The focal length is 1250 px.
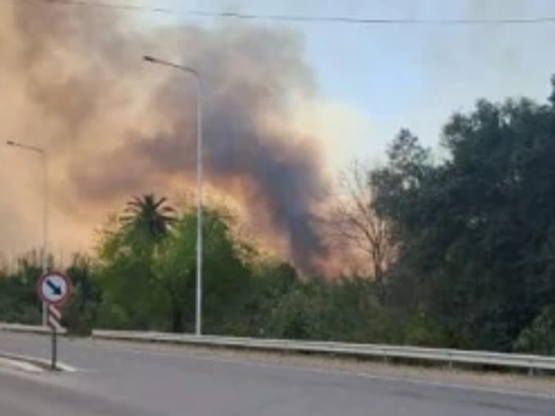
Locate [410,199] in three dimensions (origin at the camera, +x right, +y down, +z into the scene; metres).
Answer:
(4.55, -0.30, 42.95)

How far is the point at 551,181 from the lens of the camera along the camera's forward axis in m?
40.1

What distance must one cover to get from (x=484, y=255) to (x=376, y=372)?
9.95 m

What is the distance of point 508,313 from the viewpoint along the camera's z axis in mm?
41088

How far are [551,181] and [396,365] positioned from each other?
879 centimetres

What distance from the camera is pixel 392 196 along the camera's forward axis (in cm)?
4641

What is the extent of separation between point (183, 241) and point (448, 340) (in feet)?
112

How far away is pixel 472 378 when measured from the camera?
29016 mm

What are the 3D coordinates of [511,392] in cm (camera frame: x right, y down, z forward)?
(463, 365, 2454)

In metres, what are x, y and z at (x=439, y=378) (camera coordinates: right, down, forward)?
(3.81, 4.02, 29.22)

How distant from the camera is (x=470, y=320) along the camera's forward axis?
4188 cm

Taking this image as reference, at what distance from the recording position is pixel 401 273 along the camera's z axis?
46.3 metres

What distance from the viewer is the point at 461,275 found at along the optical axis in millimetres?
41728

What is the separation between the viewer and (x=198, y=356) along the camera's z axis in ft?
140

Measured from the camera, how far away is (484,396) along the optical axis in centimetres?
2351

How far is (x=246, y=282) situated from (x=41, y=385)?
45.2m

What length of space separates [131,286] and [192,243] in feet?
19.4

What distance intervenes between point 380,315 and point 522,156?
8852 mm
